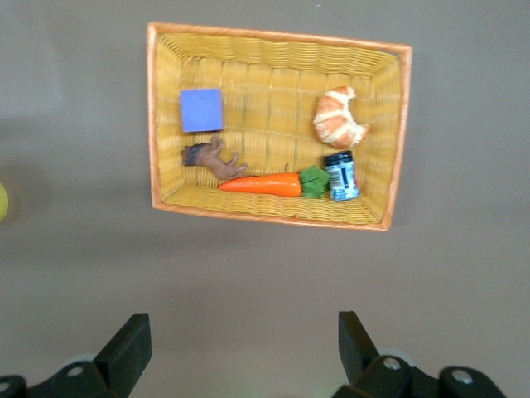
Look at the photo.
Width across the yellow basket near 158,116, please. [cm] roughly 39.2 cm
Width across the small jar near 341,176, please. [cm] roughly 4.1 cm
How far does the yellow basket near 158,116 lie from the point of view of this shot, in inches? roughly 19.6 in
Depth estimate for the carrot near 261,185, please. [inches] roughly 21.5 in
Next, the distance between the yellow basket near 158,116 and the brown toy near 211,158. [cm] roughly 10.5 cm
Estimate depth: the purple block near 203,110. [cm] roughly 48.9 cm
